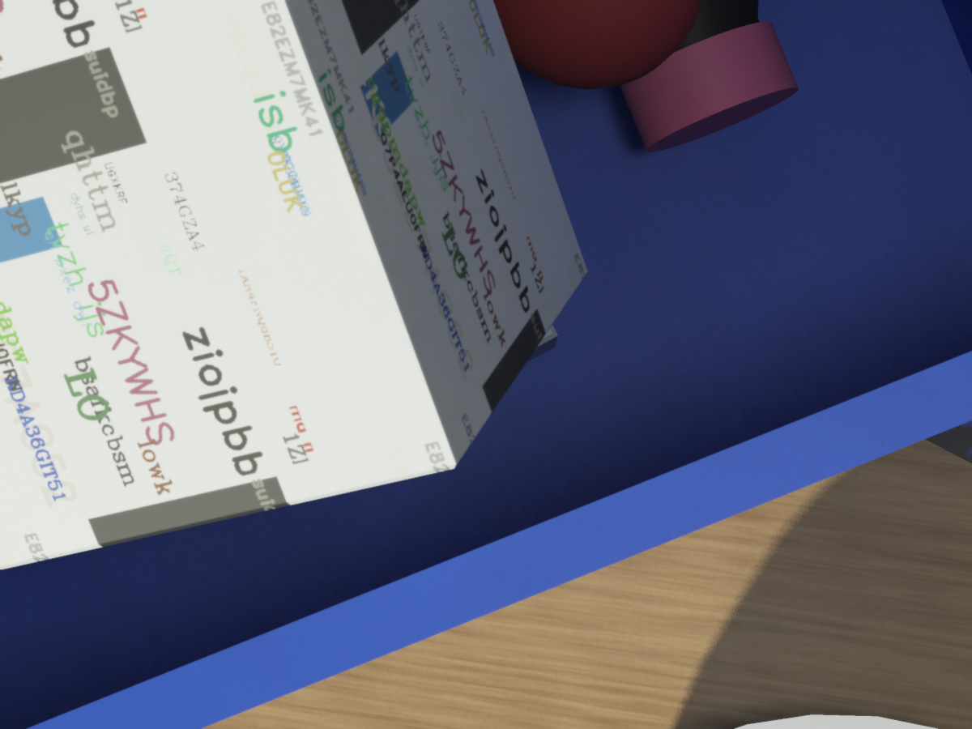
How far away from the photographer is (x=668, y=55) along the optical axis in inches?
20.71

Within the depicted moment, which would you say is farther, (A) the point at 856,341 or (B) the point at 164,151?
(A) the point at 856,341

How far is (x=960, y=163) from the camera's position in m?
0.590

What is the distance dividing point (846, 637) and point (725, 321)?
0.065 m

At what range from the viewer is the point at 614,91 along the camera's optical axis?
1.938 ft

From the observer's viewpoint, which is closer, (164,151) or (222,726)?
(164,151)

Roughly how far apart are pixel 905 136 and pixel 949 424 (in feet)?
0.588

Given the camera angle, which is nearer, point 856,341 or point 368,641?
point 368,641

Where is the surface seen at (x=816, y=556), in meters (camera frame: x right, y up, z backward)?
(0.063, -0.037, -0.588)

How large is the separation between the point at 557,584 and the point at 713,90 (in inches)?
6.16

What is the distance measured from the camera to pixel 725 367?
587 millimetres

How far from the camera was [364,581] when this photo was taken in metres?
0.585

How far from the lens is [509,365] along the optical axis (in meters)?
0.424

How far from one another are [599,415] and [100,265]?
20.0cm

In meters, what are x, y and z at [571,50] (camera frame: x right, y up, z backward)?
(0.014, 0.052, -0.515)

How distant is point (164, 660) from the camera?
0.584m

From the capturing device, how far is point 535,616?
58.8cm

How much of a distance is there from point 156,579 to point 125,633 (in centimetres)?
1.2

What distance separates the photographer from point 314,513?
1.921 feet

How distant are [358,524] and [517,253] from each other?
0.159m

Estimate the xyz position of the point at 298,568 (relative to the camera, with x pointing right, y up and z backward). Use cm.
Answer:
(-3.6, -3.9, -58.5)
